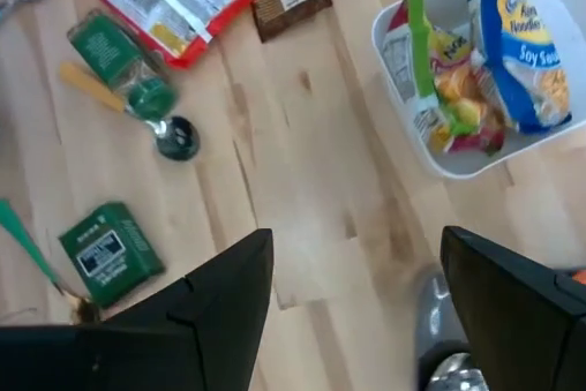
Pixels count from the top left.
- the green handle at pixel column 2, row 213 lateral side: left
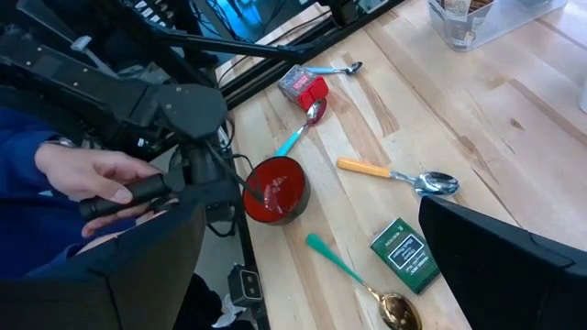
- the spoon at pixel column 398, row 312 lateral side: right
